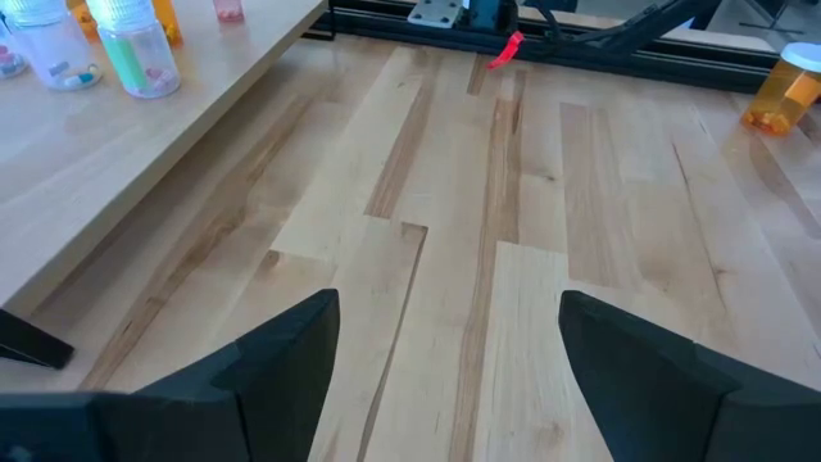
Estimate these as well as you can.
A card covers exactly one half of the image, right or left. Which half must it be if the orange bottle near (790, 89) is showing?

Left.

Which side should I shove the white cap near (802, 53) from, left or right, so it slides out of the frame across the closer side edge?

Left.

